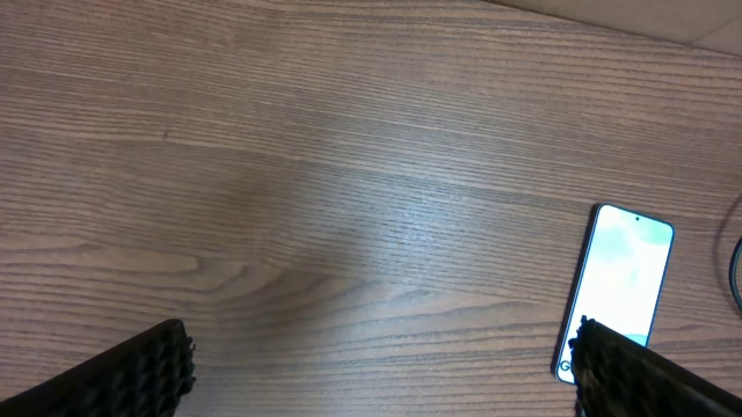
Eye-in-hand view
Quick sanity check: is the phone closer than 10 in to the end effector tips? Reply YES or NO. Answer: NO
